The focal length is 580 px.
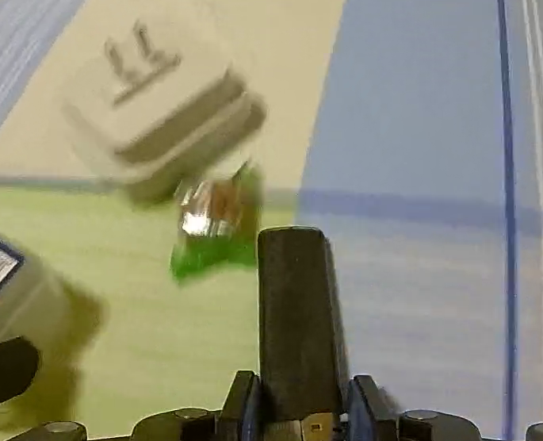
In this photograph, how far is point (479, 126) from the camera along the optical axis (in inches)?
8.68

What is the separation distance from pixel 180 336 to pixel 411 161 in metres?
0.104

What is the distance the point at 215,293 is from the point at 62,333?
56mm

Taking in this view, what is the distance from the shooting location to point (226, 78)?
0.709 feet

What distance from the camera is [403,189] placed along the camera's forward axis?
0.209 metres

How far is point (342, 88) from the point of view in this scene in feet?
0.789

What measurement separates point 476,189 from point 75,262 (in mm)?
149

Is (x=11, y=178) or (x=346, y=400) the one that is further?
(x=11, y=178)

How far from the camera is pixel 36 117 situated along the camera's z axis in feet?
0.851

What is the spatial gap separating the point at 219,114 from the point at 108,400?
11.0 centimetres

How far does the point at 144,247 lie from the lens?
0.211 meters

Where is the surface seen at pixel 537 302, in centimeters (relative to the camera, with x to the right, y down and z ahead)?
(8.6, 2.6, 17.8)

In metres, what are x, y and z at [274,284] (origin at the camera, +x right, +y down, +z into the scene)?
(0.001, 0.020, 0.184)

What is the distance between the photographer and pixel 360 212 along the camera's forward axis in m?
0.206

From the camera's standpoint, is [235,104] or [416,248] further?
[235,104]

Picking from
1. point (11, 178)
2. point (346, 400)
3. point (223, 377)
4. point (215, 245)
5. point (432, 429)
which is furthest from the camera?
point (11, 178)

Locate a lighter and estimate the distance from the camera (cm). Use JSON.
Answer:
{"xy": [300, 317], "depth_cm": 16.9}

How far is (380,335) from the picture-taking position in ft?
0.590
